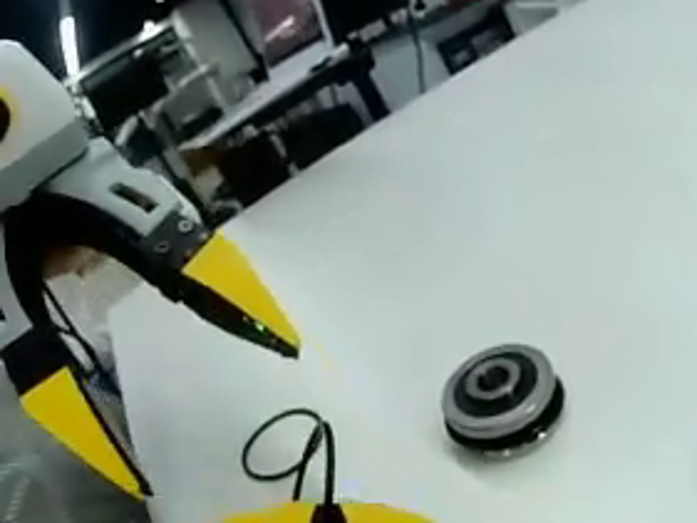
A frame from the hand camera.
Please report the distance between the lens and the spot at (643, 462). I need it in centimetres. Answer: Roughly 13.7 cm.
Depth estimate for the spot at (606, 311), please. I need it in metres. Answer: Roughly 0.204 m.
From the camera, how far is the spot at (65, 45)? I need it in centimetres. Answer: Roughly 389.6 cm.
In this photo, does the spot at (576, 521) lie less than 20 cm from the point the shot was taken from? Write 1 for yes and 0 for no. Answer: 1
